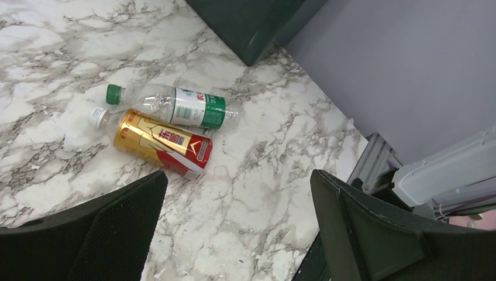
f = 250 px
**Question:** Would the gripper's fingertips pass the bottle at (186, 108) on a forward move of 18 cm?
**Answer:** no

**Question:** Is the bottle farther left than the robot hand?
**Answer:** yes

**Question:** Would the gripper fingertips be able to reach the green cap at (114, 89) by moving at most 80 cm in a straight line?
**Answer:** yes

